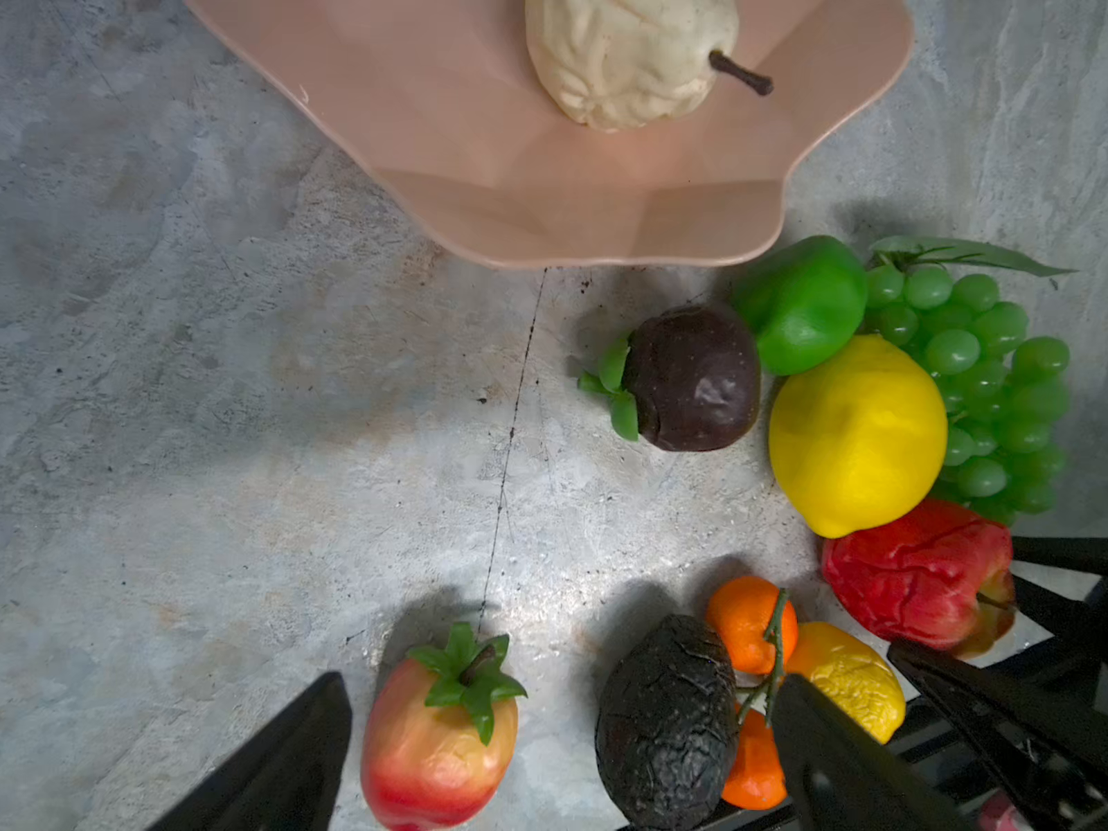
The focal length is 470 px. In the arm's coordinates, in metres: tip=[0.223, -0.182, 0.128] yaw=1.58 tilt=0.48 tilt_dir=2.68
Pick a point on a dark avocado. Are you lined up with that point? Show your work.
Dark avocado: pixel (669, 728)
Where the gripper would land: (492, 533)
Offset right in the image ≈ 0.064 m
Offset up in the image ≈ -0.066 m
Image right, in the arm's axes = (cos(yaw), sin(yaw)) = (cos(1.58), sin(1.58)) = (-0.009, 1.000)
Image up, in the arm's axes = (-sin(yaw), cos(yaw)) = (-1.000, -0.009)
Move = offset right × image right + offset up × image up = 0.064 × (-0.009, 1.000) + (-0.066) × (-1.000, -0.009) = (0.065, 0.065) m
Goal = tip + move = (0.223, -0.182) + (0.065, 0.065) = (0.288, -0.117) m
Distance to move = √(0.065² + 0.065²) = 0.092 m
Lined up (within 0.02 m)? 0.092 ≥ 0.02, so no
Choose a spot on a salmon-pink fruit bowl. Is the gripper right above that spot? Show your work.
Salmon-pink fruit bowl: pixel (410, 76)
Where the gripper would land: (492, 533)
Offset right in the image ≈ -0.032 m
Offset up in the image ≈ 0.171 m
Image right, in the arm's axes = (cos(yaw), sin(yaw)) = (cos(1.58), sin(1.58)) = (-0.009, 1.000)
Image up, in the arm's axes = (-sin(yaw), cos(yaw)) = (-1.000, -0.009)
Move = offset right × image right + offset up × image up = -0.032 × (-0.009, 1.000) + 0.171 × (-1.000, -0.009) = (-0.171, -0.034) m
Goal = tip + move = (0.223, -0.182) + (-0.171, -0.034) = (0.052, -0.216) m
Distance to move = √((-0.171)² + (-0.034)²) = 0.174 m
Lined up (within 0.02 m)? 0.174 ≥ 0.02, so no
